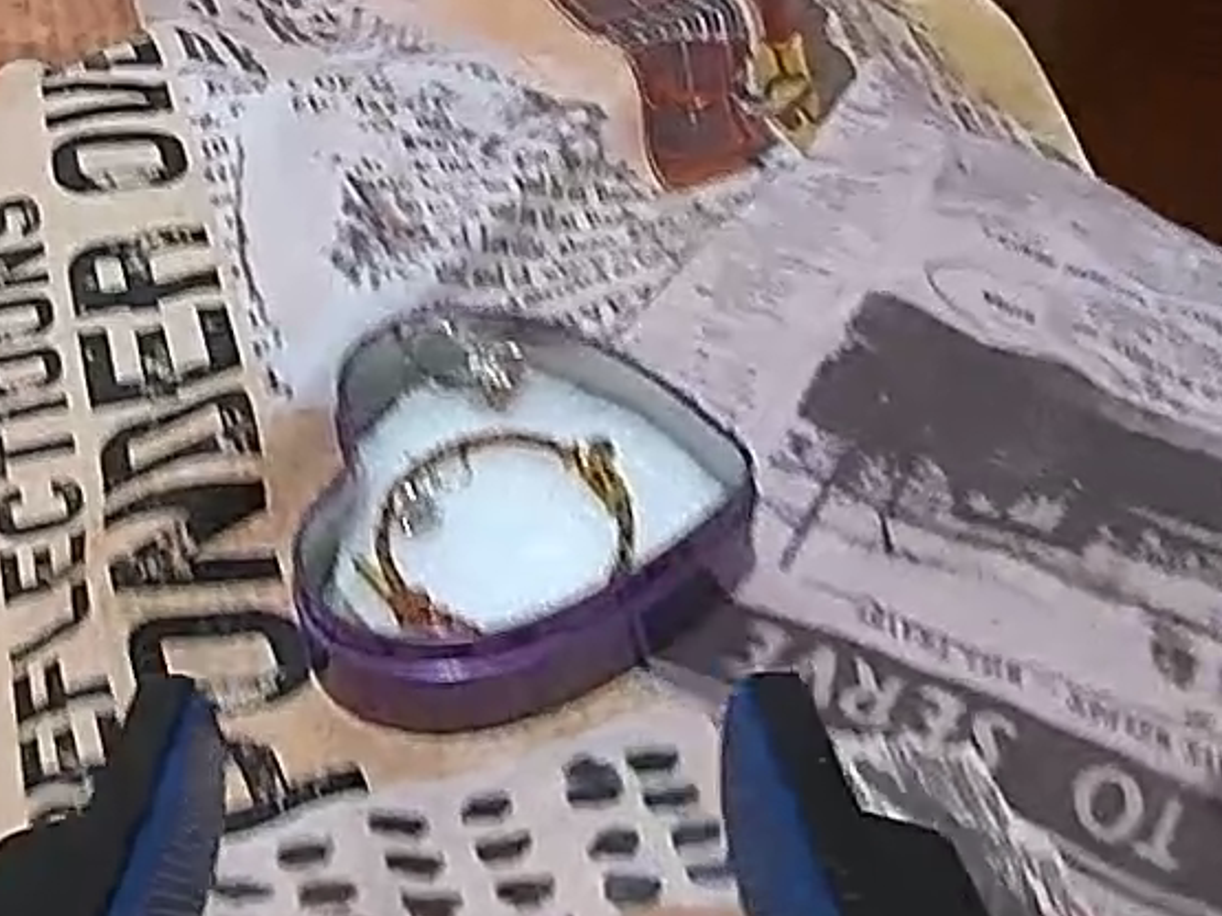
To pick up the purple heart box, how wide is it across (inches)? 3.6 inches
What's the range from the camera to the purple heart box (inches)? 10.7 inches
